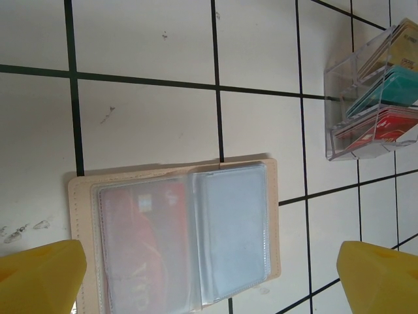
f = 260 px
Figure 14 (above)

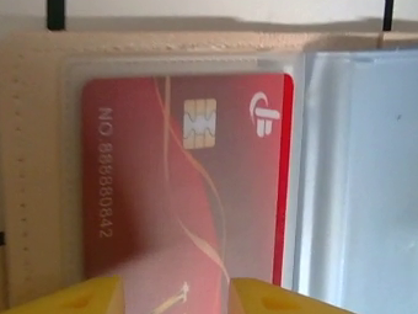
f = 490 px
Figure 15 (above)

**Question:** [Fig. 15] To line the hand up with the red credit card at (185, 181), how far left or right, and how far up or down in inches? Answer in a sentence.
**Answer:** In its own frame, the gripper should go toward the red credit card at (185, 181) by 0.1 inches right and 0.5 inches up.

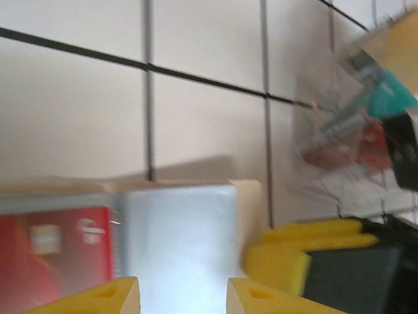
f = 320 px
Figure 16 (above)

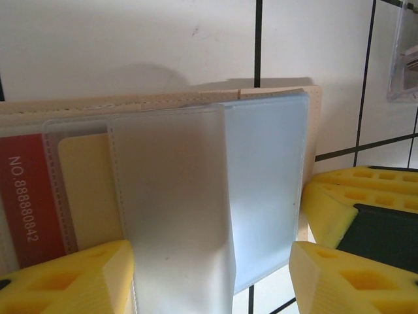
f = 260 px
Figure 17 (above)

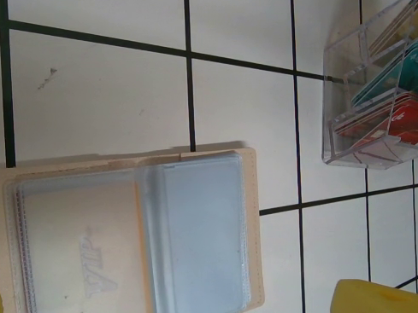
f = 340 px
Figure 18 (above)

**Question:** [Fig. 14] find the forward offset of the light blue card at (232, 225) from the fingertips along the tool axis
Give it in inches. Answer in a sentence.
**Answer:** The approach-axis offset between the TCP and the light blue card at (232, 225) is 3.3 inches.

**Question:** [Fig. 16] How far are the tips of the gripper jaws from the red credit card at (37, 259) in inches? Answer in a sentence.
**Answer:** From the end effector fingertips to the red credit card at (37, 259) it is 2.4 inches.

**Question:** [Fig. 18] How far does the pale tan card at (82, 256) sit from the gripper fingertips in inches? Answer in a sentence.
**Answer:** The distance separating the pale tan card at (82, 256) from the fingertips is 2.9 inches.

